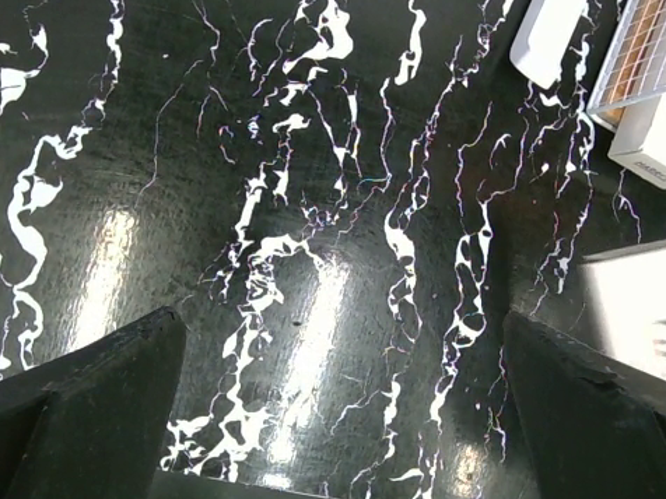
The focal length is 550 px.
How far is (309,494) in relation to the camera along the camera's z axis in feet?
1.160

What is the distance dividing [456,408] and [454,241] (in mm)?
117

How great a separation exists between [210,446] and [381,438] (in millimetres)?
111

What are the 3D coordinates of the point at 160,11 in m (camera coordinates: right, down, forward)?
(-0.101, -0.140, 0.324)

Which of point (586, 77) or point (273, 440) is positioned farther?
point (586, 77)

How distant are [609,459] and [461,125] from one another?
305mm

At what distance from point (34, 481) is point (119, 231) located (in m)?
0.261

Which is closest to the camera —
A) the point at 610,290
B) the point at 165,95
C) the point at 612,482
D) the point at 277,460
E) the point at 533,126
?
the point at 612,482

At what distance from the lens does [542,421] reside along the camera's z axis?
120mm

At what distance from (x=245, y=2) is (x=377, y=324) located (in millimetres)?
218

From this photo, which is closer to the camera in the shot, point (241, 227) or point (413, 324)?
point (241, 227)

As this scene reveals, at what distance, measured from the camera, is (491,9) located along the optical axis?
370 mm

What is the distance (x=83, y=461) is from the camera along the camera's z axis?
9.3 cm

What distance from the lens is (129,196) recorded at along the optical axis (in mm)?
323

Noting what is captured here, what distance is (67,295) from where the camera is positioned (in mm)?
318

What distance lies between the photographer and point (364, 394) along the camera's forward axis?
0.359 meters

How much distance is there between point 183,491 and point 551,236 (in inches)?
11.83

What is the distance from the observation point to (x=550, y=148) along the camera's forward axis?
383 millimetres

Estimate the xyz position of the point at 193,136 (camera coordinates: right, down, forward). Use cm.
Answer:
(-8.3, -6.8, 33.0)

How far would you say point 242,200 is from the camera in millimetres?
338

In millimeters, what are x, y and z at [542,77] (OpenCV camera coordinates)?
(137, -113, 352)

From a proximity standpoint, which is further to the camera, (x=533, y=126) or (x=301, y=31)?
(x=533, y=126)

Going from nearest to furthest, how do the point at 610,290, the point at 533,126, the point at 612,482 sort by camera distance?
the point at 612,482, the point at 610,290, the point at 533,126
